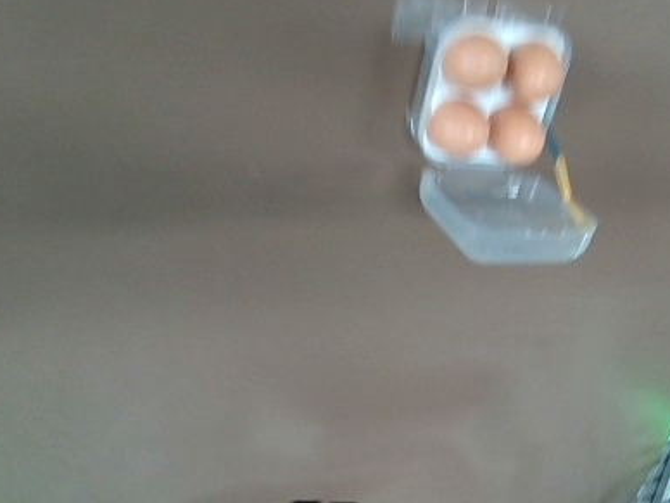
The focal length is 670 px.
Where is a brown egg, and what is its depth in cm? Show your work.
Location: (460, 125)
Endpoints: (429, 127), (487, 127)
Size in pixels = 487 - 429 = 58 px
Real size ~ 4.1 cm
Distance from the camera = focal length * real size / size in pixels = 670 * 4.1 / 58 = 47.4 cm
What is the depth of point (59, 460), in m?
0.579
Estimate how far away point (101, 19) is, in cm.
40.4
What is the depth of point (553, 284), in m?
0.658
